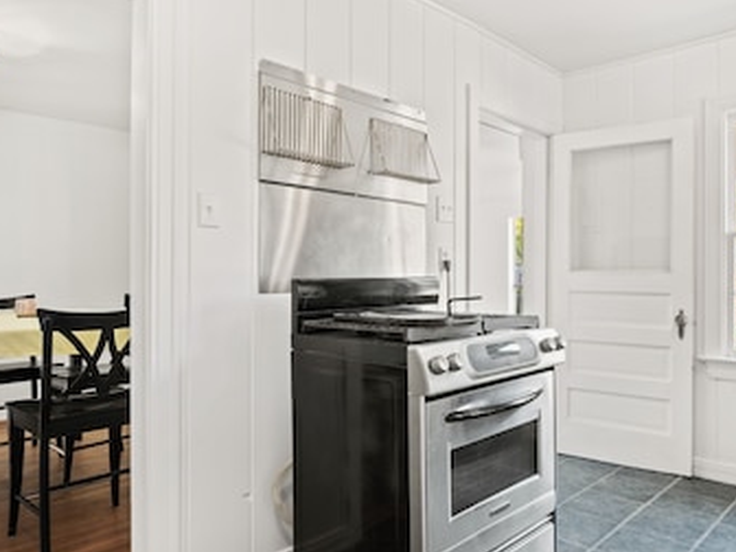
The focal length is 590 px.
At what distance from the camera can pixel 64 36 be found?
3588 millimetres

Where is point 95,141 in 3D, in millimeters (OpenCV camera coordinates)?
(-2479, -1238, 5581)

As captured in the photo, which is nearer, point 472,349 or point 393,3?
point 472,349

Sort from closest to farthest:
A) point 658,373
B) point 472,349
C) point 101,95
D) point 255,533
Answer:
point 472,349 → point 255,533 → point 658,373 → point 101,95

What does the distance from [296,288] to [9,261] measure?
3.88 metres

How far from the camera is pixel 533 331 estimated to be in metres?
2.21

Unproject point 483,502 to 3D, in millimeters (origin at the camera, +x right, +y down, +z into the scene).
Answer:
(396, 767, 1973)

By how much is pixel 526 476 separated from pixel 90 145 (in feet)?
16.4

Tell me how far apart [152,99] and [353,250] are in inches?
40.7

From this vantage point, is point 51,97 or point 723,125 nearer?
point 723,125

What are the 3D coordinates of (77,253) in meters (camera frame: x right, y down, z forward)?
(-2.60, -0.21, 5.52)

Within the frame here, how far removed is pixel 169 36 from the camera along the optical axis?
6.72 feet

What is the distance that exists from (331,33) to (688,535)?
275 centimetres

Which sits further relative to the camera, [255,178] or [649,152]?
[649,152]

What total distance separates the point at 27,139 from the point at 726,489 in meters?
5.77

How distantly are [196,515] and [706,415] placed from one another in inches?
113

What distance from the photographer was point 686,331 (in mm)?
3290

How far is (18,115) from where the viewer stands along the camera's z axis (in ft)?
16.9

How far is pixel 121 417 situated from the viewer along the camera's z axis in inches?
109

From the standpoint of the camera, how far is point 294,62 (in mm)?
2427

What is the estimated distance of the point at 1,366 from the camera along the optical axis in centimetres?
362

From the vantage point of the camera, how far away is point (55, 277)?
17.7 feet

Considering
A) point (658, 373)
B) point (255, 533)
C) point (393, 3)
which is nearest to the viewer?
point (255, 533)
